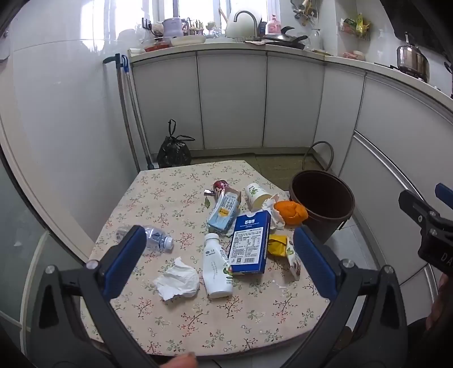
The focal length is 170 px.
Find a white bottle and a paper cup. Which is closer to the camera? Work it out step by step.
White bottle: pixel (217, 275), depth ≈ 33.0 cm
Paper cup: pixel (257, 194), depth ≈ 48.4 cm
Comparison: 33.0 < 48.4
Closer: white bottle
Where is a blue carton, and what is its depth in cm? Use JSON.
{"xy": [249, 243], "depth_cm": 37.5}
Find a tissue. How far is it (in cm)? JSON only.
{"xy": [181, 279], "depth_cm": 31.5}
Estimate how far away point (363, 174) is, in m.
0.64
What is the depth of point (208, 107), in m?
1.00
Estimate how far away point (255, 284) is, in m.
0.34
